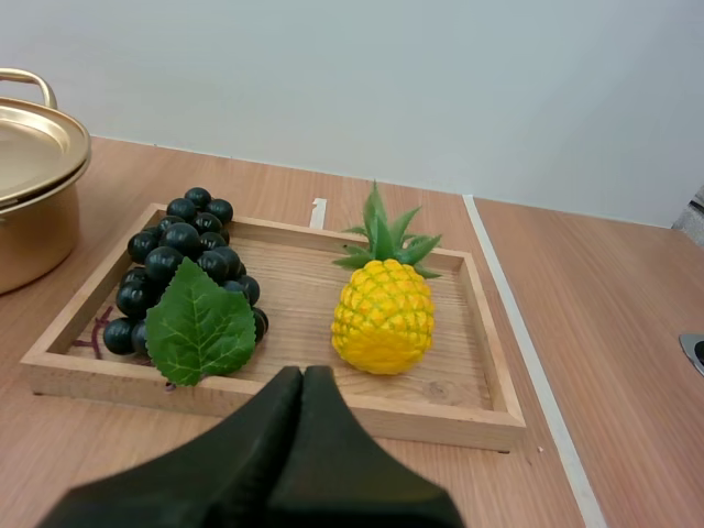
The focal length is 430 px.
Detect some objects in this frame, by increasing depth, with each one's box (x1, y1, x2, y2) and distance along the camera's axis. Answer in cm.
1. yellow toy pineapple: [331, 184, 441, 375], 22.3 cm
2. wooden tray: [22, 205, 525, 451], 25.9 cm
3. gold metal pot: [0, 68, 90, 294], 28.0 cm

